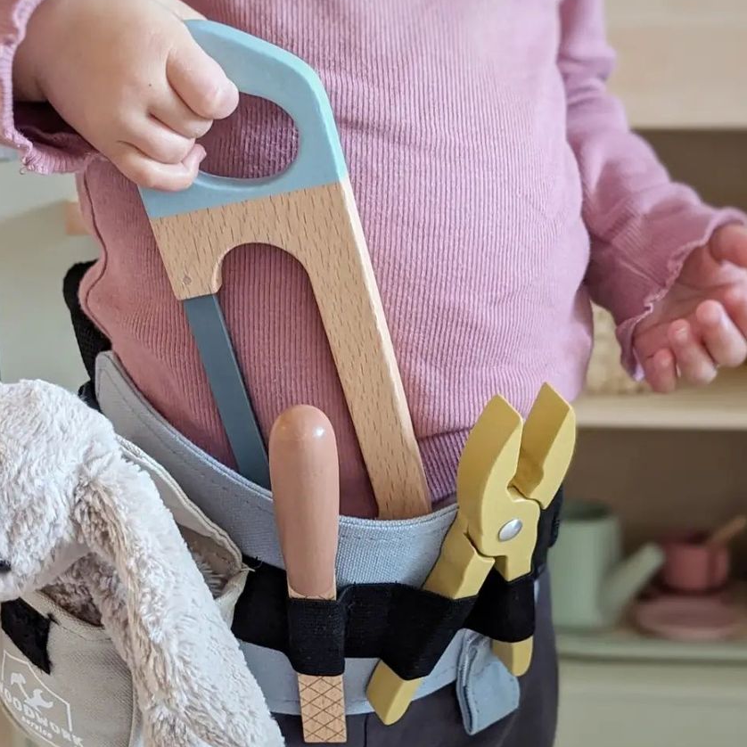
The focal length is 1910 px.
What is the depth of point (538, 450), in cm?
74.8
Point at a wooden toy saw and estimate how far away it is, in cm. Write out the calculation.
Position in the image: (323, 251)
Opposite edges: (210, 25), (384, 518)
Apparent size = sqrt((384 - 210)^2 + (518 - 25)^2) = 523 px
Real size: about 19.6 cm
Depth = focal length * real size / apparent size = 1910 * 19.6 / 523 = 71.6 cm
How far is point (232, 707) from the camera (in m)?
0.706
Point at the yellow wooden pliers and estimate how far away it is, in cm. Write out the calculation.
Position in the image: (495, 519)
Opposite edges: (389, 724), (551, 388)
Apparent size = sqrt((551 - 389)^2 + (724 - 388)^2) = 373 px
Real size: about 14.6 cm
Depth = focal length * real size / apparent size = 1910 * 14.6 / 373 = 74.8 cm
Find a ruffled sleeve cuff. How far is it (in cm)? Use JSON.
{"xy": [32, 116], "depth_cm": 70.7}
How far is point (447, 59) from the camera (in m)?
0.750
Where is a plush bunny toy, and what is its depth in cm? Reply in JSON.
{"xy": [93, 534], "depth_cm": 70.8}
